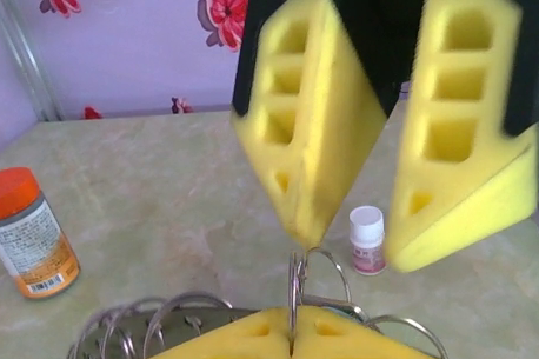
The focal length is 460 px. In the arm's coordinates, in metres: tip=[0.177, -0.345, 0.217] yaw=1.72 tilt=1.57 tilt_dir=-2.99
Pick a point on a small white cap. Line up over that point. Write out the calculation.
Small white cap: pixel (368, 228)
Spot straight below the gripper: below the picture
Offset right in the picture: about 0.032 m
Offset up in the picture: about 0.210 m
Picture right, in the arm's axes = (cos(yaw), sin(yaw)) = (cos(1.72), sin(1.72)) = (-0.149, 0.989)
Picture up, in the arm's axes = (-sin(yaw), cos(yaw)) = (-0.989, -0.149)
Move = offset right * picture right + offset up * picture up = 0.032 * (-0.149, 0.989) + 0.210 * (-0.989, -0.149) = (-0.212, 0.000) m
Target = tip + move = (0.177, -0.345) + (-0.212, 0.000) = (-0.035, -0.345) m
Distance to move = sqrt((-0.212)^2 + 0.000^2) = 0.212 m
Already lined up (within 0.02 m)? 0.212 >= 0.02, so no
